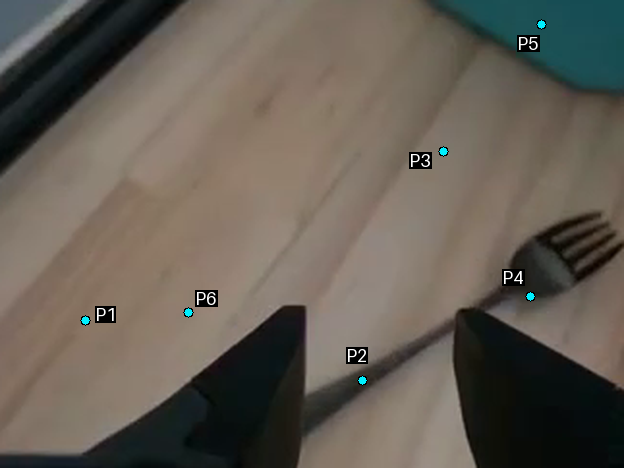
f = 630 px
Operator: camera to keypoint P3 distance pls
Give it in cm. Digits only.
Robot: 28.2
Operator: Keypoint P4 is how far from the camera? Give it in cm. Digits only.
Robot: 25.3
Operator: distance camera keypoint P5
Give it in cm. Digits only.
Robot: 28.4
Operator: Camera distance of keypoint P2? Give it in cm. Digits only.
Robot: 22.9
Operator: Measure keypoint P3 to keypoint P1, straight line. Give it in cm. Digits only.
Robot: 16.5
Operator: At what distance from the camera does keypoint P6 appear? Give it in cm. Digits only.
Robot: 23.1
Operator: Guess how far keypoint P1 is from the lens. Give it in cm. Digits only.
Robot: 22.4
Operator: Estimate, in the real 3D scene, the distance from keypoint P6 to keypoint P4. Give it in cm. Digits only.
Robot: 13.6
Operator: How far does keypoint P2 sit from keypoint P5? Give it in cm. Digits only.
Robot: 18.3
